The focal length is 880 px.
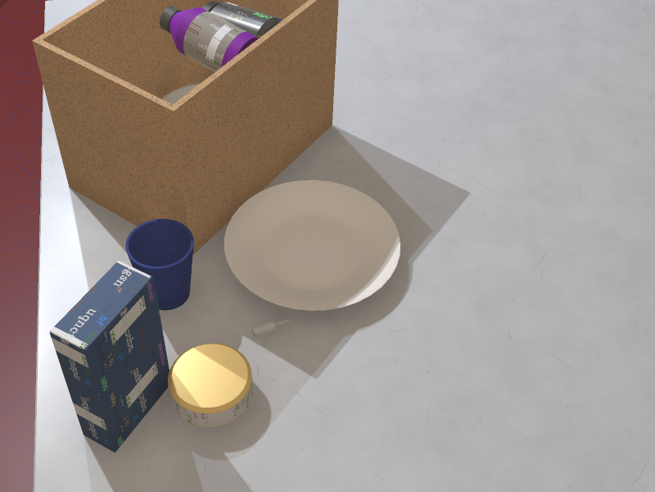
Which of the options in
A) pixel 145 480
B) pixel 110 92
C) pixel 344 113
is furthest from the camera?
pixel 344 113

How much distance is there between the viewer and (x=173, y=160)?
3.067 ft

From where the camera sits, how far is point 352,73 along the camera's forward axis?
4.246 feet

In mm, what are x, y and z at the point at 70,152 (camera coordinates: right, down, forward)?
(-309, -112, 1056)

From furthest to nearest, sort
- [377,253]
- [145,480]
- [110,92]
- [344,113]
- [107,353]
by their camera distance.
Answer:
[344,113] → [377,253] → [110,92] → [145,480] → [107,353]

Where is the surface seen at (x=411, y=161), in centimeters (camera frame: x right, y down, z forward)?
(11.1, -11.1, 116.9)

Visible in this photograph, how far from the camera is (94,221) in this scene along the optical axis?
107.6 cm

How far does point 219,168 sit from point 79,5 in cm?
54.9

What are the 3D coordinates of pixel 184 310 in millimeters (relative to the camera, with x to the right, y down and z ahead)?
(-161, 72, 989)

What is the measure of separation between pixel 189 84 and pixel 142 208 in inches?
10.23

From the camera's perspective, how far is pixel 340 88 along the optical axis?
126.8 centimetres

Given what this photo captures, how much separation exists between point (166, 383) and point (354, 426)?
0.20 m

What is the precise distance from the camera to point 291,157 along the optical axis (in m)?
1.15

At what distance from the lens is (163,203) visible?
1004 millimetres

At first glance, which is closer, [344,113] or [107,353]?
[107,353]

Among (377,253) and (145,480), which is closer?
(145,480)

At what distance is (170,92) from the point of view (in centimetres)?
116.1

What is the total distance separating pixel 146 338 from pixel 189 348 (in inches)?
3.54

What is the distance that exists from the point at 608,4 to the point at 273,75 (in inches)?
27.70

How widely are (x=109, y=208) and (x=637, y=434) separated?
25.99 inches

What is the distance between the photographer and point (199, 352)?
2.984 ft

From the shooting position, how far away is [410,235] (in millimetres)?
1079
